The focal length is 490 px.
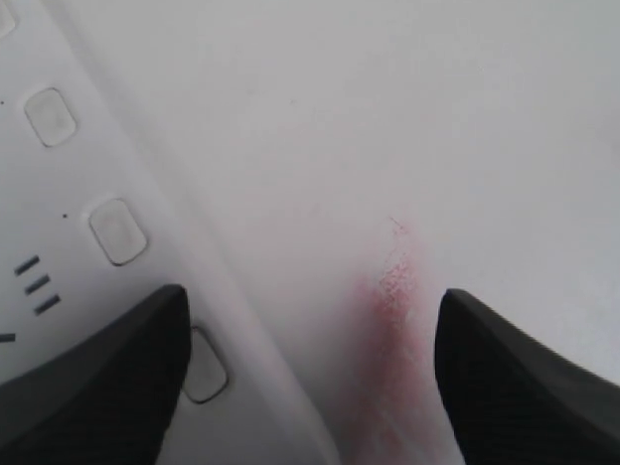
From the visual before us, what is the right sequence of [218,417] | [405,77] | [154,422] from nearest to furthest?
[154,422], [218,417], [405,77]

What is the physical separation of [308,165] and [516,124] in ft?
0.20

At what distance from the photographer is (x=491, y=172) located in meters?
0.14

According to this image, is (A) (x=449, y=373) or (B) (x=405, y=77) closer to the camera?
(A) (x=449, y=373)

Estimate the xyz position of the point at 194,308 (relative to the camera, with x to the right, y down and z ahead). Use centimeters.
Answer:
(-2.5, 1.6, 10.7)

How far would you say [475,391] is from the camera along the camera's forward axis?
9.1 centimetres

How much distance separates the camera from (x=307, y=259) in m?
0.14

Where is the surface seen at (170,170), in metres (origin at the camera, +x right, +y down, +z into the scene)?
(-0.043, -0.019, 0.149)

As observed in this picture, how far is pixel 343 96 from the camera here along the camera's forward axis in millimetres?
150

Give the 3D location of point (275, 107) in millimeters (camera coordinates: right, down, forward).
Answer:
(-11, -39, 151)

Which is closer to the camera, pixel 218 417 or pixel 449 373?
pixel 449 373

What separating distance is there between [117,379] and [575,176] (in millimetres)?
130

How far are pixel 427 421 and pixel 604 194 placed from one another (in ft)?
0.27

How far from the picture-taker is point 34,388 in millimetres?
72

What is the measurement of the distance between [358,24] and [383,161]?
4.5 cm

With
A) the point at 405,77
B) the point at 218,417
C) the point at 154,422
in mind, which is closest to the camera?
the point at 154,422

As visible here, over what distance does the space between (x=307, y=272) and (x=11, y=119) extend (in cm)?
9.6

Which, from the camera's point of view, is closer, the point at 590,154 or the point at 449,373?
the point at 449,373

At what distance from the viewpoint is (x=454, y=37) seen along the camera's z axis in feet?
0.49

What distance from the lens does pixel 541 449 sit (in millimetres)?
65

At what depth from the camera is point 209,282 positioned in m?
0.14

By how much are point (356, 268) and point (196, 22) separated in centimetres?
9.3

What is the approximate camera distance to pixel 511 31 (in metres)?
0.15
